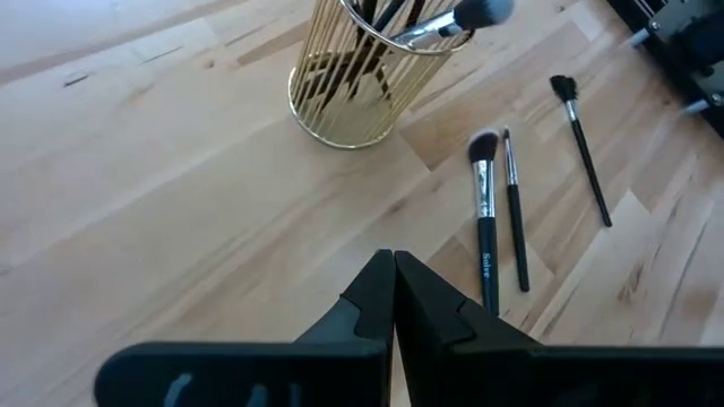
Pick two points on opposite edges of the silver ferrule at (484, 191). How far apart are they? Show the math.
True size ≈ 4.4 cm
Endpoints: (482, 160), (487, 216)
Size in the image = √((487 − 482)² + (216 − 160)²) = 56 px
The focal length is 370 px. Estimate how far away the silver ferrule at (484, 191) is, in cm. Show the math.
Distance = focal length × true size / size in the image = 370 × 4.4 / 56 = 29.1 cm
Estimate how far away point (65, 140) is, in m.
0.19
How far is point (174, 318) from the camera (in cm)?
18.7
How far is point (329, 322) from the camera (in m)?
0.06
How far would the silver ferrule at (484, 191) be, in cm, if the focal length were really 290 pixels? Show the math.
Distance = focal length × true size / size in the image = 290 × 4.4 / 56 = 22.8 cm
